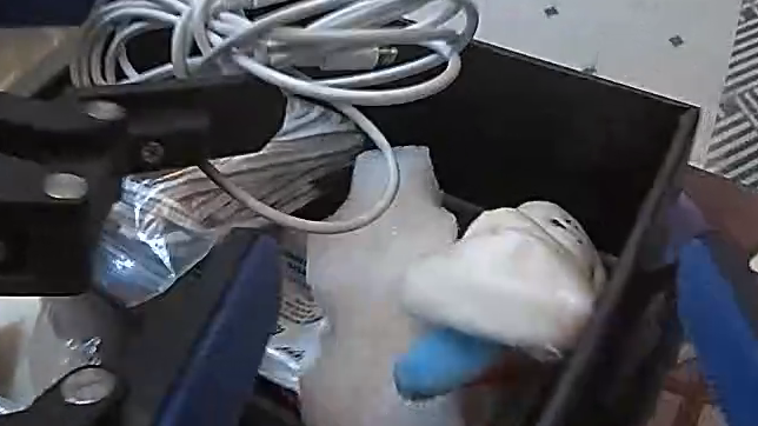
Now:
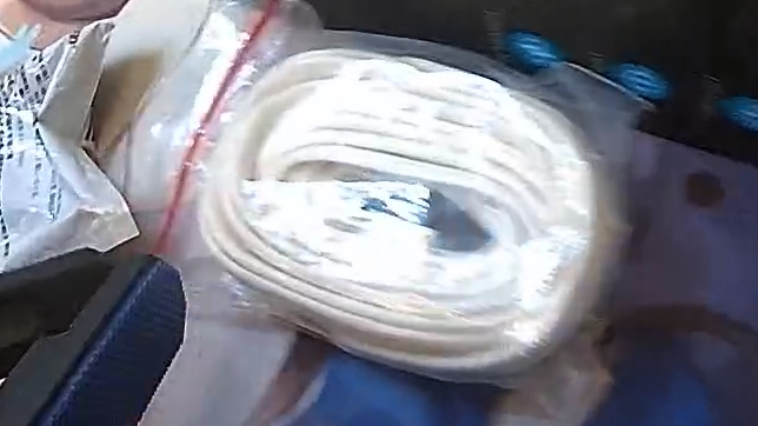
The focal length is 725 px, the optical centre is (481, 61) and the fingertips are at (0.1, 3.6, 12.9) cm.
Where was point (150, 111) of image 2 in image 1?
[9, 377]
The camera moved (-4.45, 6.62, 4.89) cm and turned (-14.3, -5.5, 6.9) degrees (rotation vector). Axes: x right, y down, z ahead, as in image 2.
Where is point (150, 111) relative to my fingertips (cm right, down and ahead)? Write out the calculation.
Same point in image 1: (9, 377)
Lens distortion: too large to triangulate
Depth by eye ≈ 17.1 cm
Right of the camera ≈ -8.5 cm
Down from the camera ≈ 1.3 cm
Offset = (right, down, depth) - fingertips = (-8.5, 1.3, 17.1) - (0.1, 3.6, 12.9) = (-8.6, -2.3, 4.2) cm
Between the fingers? no
